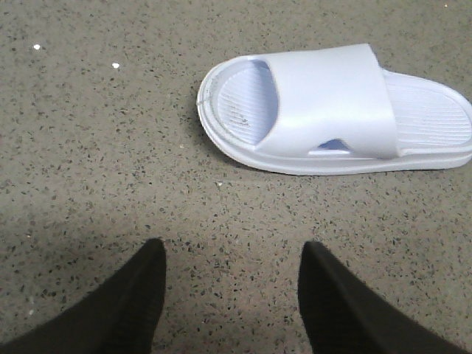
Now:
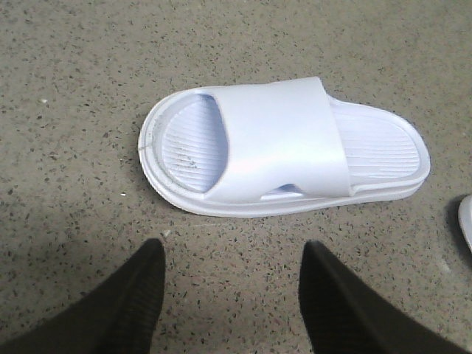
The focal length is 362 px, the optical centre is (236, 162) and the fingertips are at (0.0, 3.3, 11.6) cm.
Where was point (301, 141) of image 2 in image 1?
[349, 99]
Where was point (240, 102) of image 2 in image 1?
[291, 65]
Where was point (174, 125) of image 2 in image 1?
[229, 86]
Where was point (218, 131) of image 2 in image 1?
[268, 95]
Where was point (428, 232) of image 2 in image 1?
out of view
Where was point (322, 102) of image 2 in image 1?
[372, 65]
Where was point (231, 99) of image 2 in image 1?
[281, 62]
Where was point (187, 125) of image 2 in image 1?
[240, 87]
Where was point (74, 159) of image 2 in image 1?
[141, 115]
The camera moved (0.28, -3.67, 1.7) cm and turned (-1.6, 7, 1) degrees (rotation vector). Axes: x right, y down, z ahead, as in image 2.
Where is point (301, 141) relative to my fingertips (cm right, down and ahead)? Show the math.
Match in image 1: (349, 99)
Lens distortion: small
With the camera's turn undone = (349, 99) rotated by (1.6, -7, -1) degrees = (301, 89)
Shift in y = 89 − 141 = -52 px
Pixels from centre = 89 − 162 = -73 px
Depth = (focal length × move down − pixels from centre × move ahead) ÷ shift = (362 × (-3.67) − (-73) × 1.7) ÷ (-52) = (-1328.54 − (-124.1)) ÷ (-52) = -1204.44 ÷ (-52) = 23.2 cm
Right of the camera = (x − centre x) × depth ÷ focal length = (301 − 236) × 23.2 ÷ 362 = 4.2 cm
Down from the camera = (y − centre y) × depth ÷ focal length = (141 − 162) × 23.2 ÷ 362 = -1.3 cm
From the fingertips = (right, down, depth) − fingertips = (4.2, -1.3, 23.2) − (0.0, 3.3, 11.6) = (4.2, -4.6, 11.6) cm
Would closing now pinch that exact spot? no
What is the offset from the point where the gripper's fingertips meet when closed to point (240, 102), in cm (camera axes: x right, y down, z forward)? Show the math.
Match in image 1: (291, 65)
Lens distortion: small
With the camera's turn undone = (291, 65) rotated by (1.6, -7, -1) degrees = (245, 55)
Shift in y = 55 − 102 = -47 px
Pixels from centre = 55 − 162 = -107 px
Depth = (focal length × move down − pixels from centre × move ahead) ÷ shift = (362 × (-3.67) − (-107) × 1.7) ÷ (-47) = (-1328.54 − (-181.9)) ÷ (-47) = -1146.64 ÷ (-47) = 24.4 cm
Right of the camera = (x − centre x) × depth ÷ focal length = (240 − 236) × 24.4 ÷ 362 = 0.3 cm
Down from the camera = (y − centre y) × depth ÷ focal length = (102 − 162) × 24.4 ÷ 362 = -4.0 cm
From the fingertips = (right, down, depth) − fingertips = (0.3, -4.0, 24.4) − (0.0, 3.3, 11.6) = (0.3, -7.3, 12.8) cm
Would closing now pinch that exact spot? no
